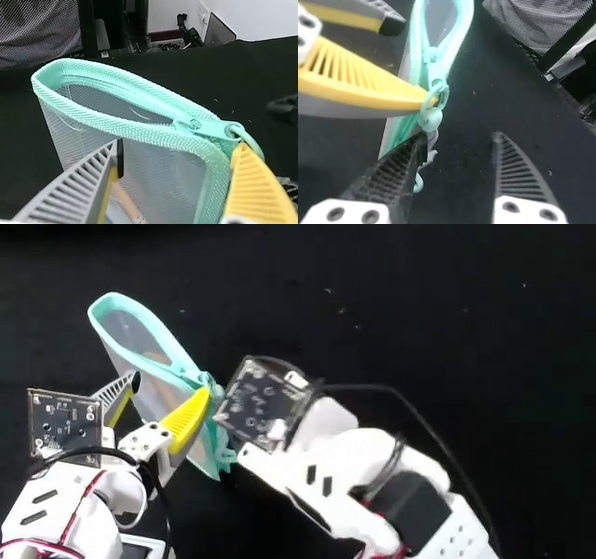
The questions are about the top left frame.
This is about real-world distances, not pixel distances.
The distance from the spot at pixel x=157, y=74 to the spot at pixel x=48, y=200 is 393 mm.
In this photo, of the spot at pixel x=19, y=179 and the zipper slider at x=191, y=124, the one closer to the camera is the zipper slider at x=191, y=124.
The zipper slider at x=191, y=124 lies at a distance from the spot at pixel x=103, y=122 of about 42 mm.
The spot at pixel x=48, y=200 lies at roughly 86 mm from the camera.
The distance of the spot at pixel x=229, y=137 from the spot at pixel x=19, y=179 is about 296 mm.
In this photo, of the spot at pixel x=157, y=74 and the spot at pixel x=237, y=23, the more distant one is the spot at pixel x=237, y=23.
The picture puts the spot at pixel x=103, y=122 at a depth of 124 mm.
